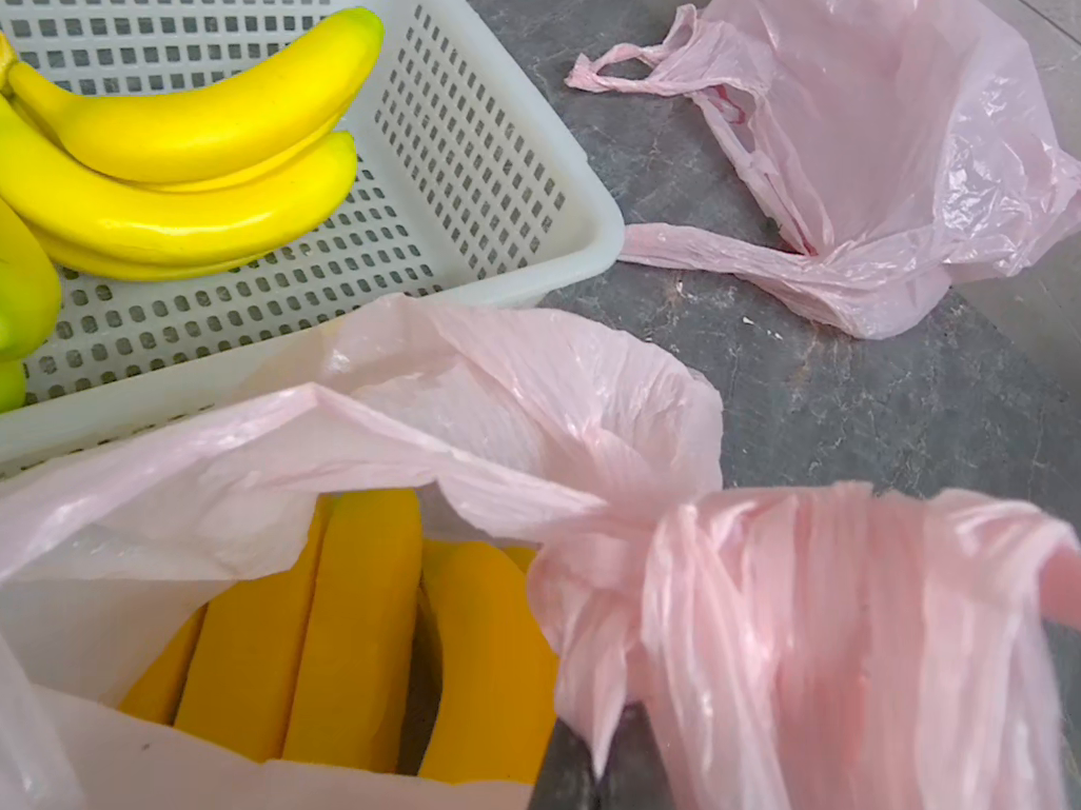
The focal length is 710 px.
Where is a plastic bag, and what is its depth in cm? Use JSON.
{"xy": [851, 72], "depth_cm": 55.0}
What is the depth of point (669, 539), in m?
0.09
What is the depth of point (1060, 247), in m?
0.61
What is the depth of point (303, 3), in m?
0.41
